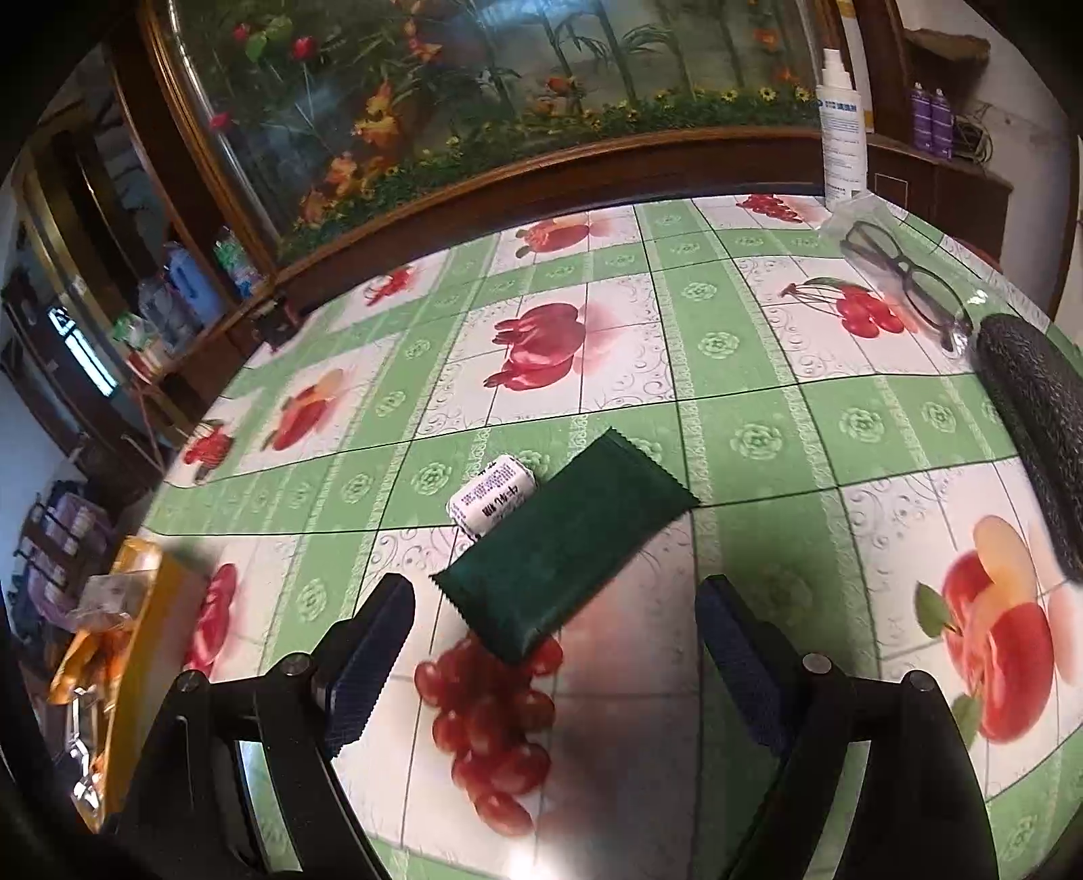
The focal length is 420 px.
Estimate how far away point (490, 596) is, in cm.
14.3
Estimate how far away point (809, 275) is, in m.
0.221
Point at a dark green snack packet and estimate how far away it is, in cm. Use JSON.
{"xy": [566, 545], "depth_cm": 14.4}
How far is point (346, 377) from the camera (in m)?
0.307
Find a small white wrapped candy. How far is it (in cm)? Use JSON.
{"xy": [491, 498], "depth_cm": 15.3}
